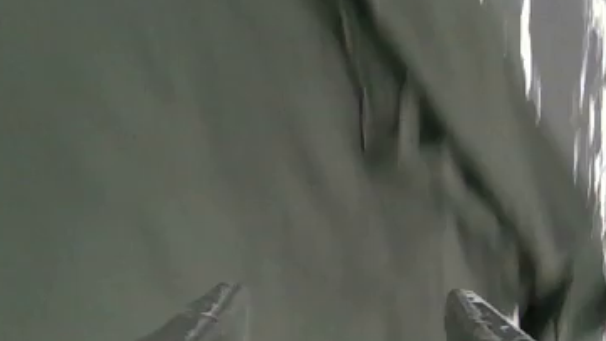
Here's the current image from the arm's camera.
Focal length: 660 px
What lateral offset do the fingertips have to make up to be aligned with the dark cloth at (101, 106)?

Left: 10.4 cm.

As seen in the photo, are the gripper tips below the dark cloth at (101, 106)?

Yes.

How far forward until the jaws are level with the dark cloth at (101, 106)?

12.9 cm.

